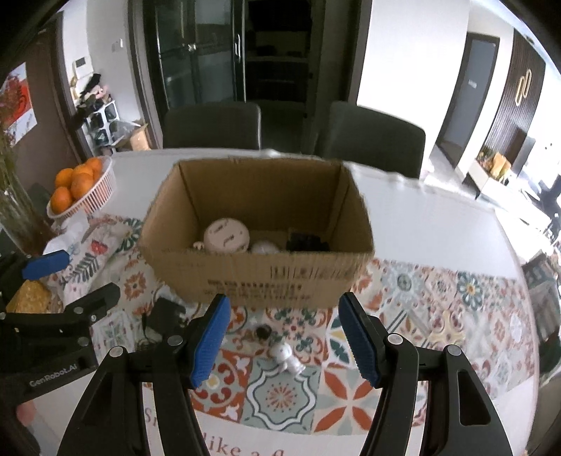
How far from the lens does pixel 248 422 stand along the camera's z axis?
0.665ft

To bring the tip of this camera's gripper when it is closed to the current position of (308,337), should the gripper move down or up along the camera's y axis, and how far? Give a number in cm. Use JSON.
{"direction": "down", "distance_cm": 9.8}

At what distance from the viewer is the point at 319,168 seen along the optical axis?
0.28m

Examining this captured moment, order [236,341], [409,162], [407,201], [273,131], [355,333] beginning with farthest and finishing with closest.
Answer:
[273,131] → [409,162] → [407,201] → [236,341] → [355,333]

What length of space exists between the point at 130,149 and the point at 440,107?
7.516 feet

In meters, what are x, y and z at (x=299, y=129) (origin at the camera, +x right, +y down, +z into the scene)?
(0.178, -1.260, 2.192)

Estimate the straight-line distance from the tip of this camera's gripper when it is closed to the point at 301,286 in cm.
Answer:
10.4

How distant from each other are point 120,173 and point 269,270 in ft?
2.12

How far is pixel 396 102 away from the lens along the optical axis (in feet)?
3.22

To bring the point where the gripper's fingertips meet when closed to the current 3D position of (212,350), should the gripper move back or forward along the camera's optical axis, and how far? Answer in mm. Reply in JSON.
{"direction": "back", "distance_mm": 49}

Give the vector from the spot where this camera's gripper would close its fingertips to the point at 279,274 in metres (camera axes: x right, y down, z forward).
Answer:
(-0.005, -0.005, 0.078)

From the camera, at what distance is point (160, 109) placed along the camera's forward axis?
1307mm

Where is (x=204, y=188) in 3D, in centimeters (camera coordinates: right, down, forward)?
(-11.9, -8.0, 30.3)

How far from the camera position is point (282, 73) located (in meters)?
2.34

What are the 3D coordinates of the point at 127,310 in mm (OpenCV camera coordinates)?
(-264, 116, 281)

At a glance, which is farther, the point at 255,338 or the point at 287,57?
the point at 287,57

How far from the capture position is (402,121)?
575mm

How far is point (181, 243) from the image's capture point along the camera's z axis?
0.969 ft

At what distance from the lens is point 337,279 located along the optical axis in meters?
0.21

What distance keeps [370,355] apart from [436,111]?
1543 mm

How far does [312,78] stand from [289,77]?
167.3 cm

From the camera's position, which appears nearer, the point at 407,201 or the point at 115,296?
the point at 115,296

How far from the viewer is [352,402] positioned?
22.0cm

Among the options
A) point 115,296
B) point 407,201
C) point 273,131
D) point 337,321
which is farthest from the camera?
point 273,131

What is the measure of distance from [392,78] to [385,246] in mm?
1150

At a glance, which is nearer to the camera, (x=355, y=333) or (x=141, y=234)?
(x=355, y=333)

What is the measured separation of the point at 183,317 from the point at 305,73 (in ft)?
10.39
